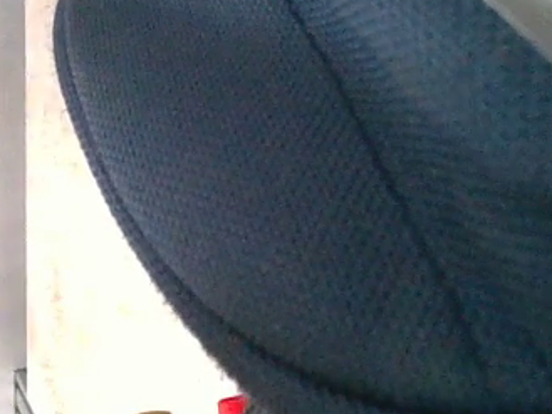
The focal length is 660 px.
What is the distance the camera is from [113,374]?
43.2 cm

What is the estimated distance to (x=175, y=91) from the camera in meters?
0.098

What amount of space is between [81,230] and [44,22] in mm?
188

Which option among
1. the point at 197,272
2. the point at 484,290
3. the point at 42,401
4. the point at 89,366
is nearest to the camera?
the point at 484,290

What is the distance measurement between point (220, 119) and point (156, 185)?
0.045 feet

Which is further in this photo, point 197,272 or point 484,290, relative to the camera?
point 197,272

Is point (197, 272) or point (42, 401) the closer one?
point (197, 272)

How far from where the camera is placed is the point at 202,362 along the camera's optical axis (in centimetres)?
31.6

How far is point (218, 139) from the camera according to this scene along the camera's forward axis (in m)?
0.094

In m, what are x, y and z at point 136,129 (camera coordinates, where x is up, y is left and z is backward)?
(0.011, 0.020, -0.095)

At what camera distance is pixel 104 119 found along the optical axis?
3.78 inches

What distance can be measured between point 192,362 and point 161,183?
249 millimetres

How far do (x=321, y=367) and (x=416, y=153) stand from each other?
0.031m

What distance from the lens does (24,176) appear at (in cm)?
68.1

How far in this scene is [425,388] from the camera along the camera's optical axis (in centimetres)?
6.5

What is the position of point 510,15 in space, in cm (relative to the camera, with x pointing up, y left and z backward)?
(2.3, -2.8, -8.1)

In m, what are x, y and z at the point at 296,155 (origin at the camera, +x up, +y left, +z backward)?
(0.007, -0.003, -0.093)

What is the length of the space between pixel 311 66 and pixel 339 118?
0.011 m

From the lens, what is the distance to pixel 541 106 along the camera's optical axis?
76 mm

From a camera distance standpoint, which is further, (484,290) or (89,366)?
(89,366)

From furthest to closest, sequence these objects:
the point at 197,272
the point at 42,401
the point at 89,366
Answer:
the point at 42,401 → the point at 89,366 → the point at 197,272

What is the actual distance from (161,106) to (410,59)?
3.6 centimetres

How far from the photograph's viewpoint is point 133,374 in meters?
0.398
